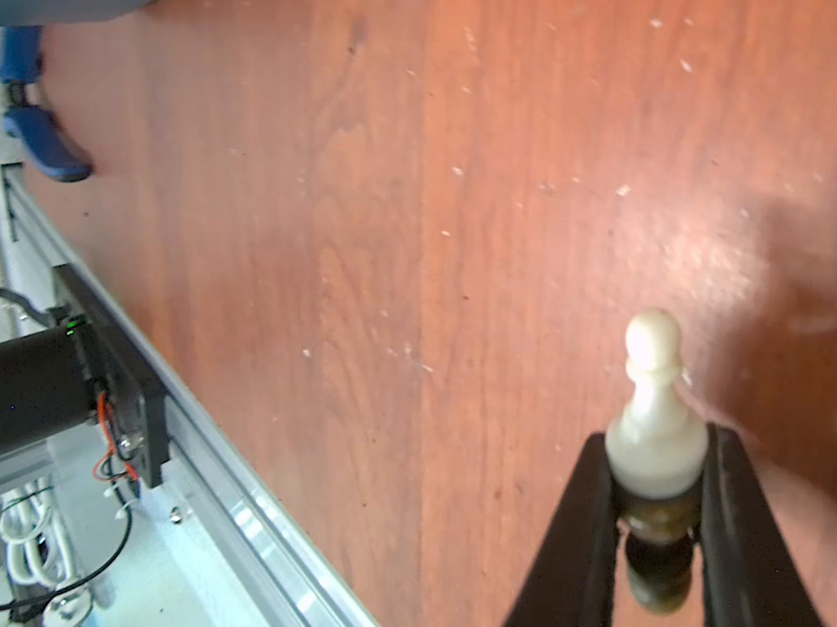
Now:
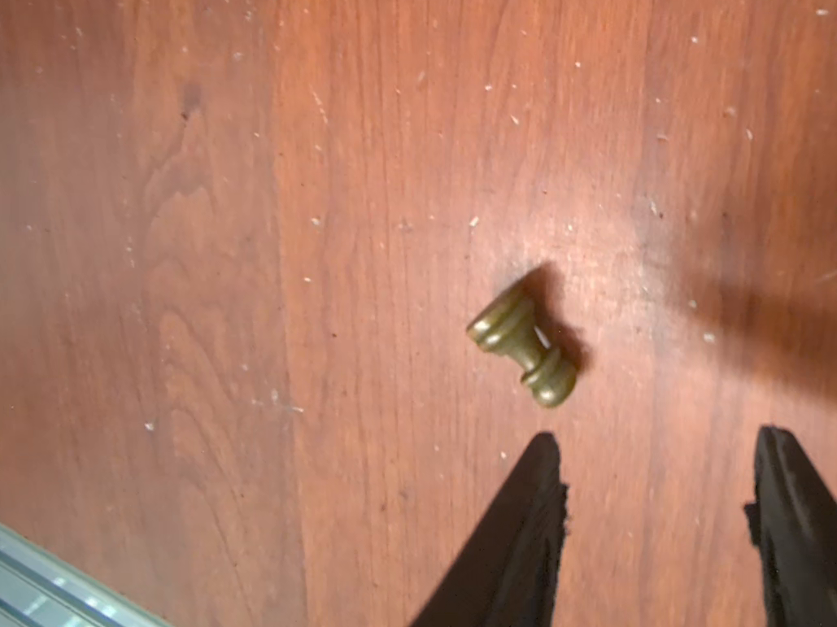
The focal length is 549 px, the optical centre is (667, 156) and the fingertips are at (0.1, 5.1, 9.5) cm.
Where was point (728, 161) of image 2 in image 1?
out of view
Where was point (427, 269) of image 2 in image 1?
[565, 241]
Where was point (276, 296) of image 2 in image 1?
[416, 246]
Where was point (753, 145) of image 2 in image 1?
out of view
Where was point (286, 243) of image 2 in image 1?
[429, 191]
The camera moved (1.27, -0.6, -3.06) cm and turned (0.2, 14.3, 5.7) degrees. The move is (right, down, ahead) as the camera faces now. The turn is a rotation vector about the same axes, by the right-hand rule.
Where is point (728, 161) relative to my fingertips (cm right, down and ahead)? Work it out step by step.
In image 1: out of view, so can't triangulate
Estimated depth ≈ 11.3 cm
Right of the camera = (x - centre x) * depth / focal length = (728 - 667) * 11.3 / 549 = 1.3 cm
Down from the camera = (y - centre y) * depth / focal length = (161 - 156) * 11.3 / 549 = 0.1 cm
Offset = (right, down, depth) - fingertips = (1.3, 0.1, 11.3) - (0.1, 5.1, 9.5) = (1.2, -5.0, 1.8) cm
Would the fingertips close on that exact spot? no
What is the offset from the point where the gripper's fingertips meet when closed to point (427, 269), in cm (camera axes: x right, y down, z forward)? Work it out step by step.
In image 1: (565, 241)
Lens distortion: small
Corrected for the turn = (565, 241) rotated by (-0.2, -14.3, -5.7) degrees = (423, 268)
Disparity in x = 423 - 427 = -4 px, too small to triangulate
Estimated depth ≈ 14.4 cm
Right of the camera ≈ -6.3 cm
Down from the camera ≈ 2.8 cm
Offset = (right, down, depth) - fingertips = (-6.3, 2.8, 14.4) - (0.1, 5.1, 9.5) = (-6.4, -2.3, 4.9) cm
Would the fingertips close on that exact spot? no
